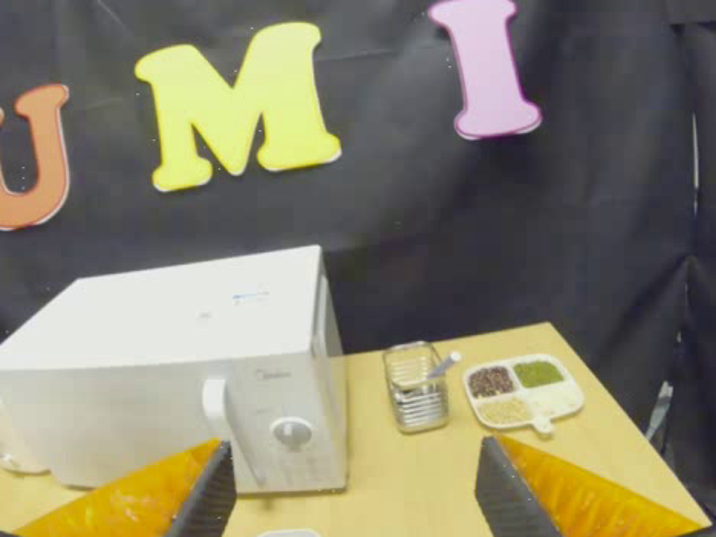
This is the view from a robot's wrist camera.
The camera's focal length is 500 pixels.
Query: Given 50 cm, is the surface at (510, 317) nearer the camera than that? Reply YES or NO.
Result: NO
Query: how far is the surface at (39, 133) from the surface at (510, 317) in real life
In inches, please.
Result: My estimate is 42.4 in.
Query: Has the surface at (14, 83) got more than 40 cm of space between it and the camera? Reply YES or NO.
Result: YES
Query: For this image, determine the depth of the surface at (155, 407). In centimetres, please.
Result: Close to 47.8 cm.
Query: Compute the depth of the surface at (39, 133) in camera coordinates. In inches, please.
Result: Close to 31.9 in.
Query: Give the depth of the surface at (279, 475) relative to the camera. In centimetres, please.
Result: 52.9 cm from the camera.
